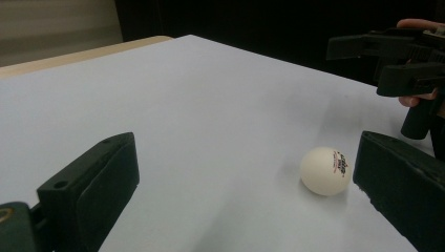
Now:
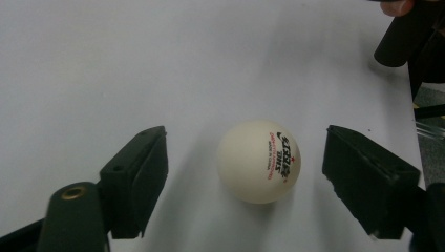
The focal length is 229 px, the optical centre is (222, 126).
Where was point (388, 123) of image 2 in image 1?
hidden
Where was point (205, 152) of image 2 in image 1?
[287, 170]
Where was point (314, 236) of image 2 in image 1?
[363, 226]
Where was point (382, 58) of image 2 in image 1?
[407, 133]
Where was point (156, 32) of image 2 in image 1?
[250, 104]
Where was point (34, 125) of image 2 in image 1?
[190, 143]
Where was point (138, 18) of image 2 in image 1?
[237, 96]
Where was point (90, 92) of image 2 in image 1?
[217, 131]
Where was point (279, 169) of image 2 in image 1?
[340, 168]
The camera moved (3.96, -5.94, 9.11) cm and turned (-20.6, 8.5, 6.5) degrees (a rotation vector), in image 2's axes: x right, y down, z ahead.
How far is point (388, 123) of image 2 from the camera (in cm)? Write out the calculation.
Match in image 1: hidden, so can't triangulate
Estimated depth ≈ 17.0 cm
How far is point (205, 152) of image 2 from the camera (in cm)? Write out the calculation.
Match in image 1: (287, 170)
Lens distortion: small
Without the rotation = (287, 170) rotated by (20.6, -8.5, -6.5) degrees = (251, 81)
Disparity in y = 81 - 152 = -71 px
Pixels from centre = 81 - 126 = -45 px
Depth = (focal length × move down - pixels from centre × move ahead) / disparity = (229 × (-5.94) - (-45) × 9.11) / (-71) = (-1360.26 - (-409.95)) / (-71) = -950.31 / (-71) = 13.4 cm
